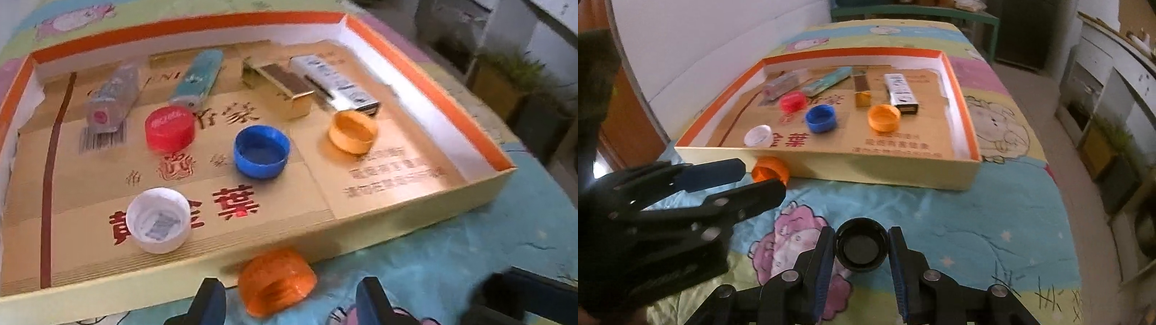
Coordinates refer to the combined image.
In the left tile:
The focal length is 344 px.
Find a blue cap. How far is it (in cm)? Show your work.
Location: (262, 152)
Endpoints: (233, 152), (290, 152)
Size in pixels = 290 - 233 = 57 px
Actual size ≈ 3.1 cm
Depth = focal length · actual size / size in pixels = 344 · 3.1 / 57 = 18.7 cm
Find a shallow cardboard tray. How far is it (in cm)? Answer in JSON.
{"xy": [353, 221], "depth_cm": 13.6}
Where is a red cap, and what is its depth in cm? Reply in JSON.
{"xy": [170, 129], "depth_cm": 17.9}
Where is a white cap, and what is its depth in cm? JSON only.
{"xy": [159, 219], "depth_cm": 15.4}
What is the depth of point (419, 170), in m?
0.208
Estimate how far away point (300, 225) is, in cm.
16.8
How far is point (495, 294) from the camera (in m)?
0.130
